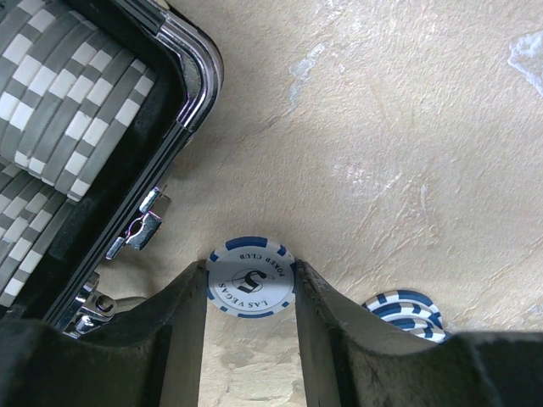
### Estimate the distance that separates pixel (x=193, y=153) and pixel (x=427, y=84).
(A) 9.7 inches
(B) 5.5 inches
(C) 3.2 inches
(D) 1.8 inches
(C)

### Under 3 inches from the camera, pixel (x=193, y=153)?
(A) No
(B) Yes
(A)

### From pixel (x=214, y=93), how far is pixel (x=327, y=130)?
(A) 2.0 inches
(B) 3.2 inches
(A)

